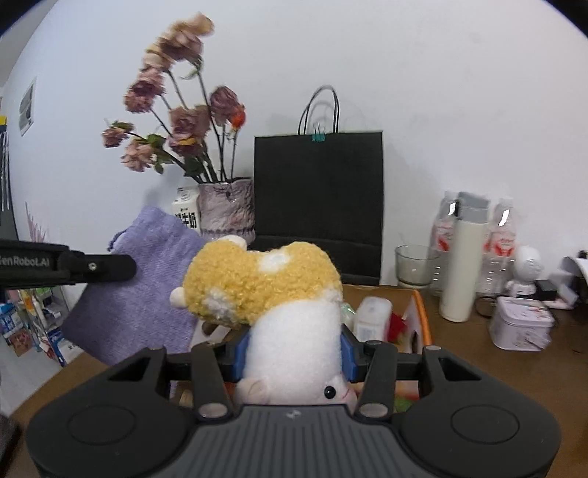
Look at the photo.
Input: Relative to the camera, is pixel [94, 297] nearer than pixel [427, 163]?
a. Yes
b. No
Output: a
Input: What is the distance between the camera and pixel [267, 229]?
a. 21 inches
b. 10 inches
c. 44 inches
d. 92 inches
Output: a
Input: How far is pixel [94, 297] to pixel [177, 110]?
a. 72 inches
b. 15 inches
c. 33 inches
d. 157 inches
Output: b
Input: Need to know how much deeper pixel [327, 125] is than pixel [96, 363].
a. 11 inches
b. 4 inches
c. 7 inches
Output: c
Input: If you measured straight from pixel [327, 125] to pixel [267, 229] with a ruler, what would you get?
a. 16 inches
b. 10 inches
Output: b
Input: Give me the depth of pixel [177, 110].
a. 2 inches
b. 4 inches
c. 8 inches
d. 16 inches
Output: d
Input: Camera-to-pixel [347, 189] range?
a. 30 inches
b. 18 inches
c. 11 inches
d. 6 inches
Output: b
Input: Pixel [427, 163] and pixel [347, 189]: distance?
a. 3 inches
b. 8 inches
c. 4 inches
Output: b
